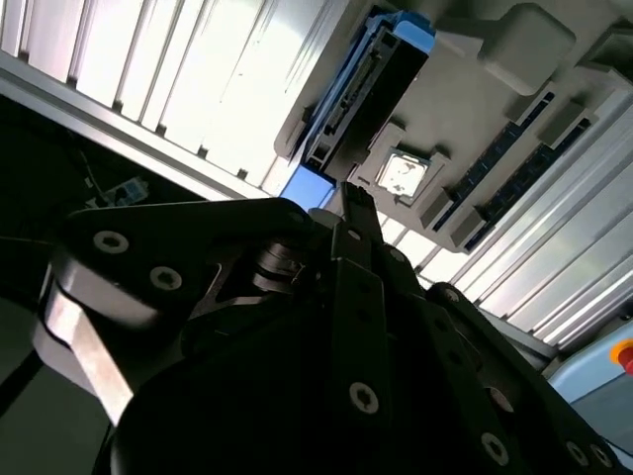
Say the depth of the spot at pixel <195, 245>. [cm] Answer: The distance from the camera to the spot at pixel <195, 245> is 8.6 centimeters.
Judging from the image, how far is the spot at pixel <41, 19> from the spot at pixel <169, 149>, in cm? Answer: The direct distance between the spot at pixel <41, 19> and the spot at pixel <169, 149> works out to 13.3 centimeters.
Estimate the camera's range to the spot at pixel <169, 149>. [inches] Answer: The distance between the lens and the spot at pixel <169, 149> is 13.8 inches.
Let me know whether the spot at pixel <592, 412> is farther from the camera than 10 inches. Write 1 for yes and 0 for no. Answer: 1
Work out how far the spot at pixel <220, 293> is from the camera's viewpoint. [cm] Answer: From the viewpoint of this photo, the spot at pixel <220, 293> is 10.4 centimeters away.
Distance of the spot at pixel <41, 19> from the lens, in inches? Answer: The spot at pixel <41, 19> sits 11.9 inches from the camera.
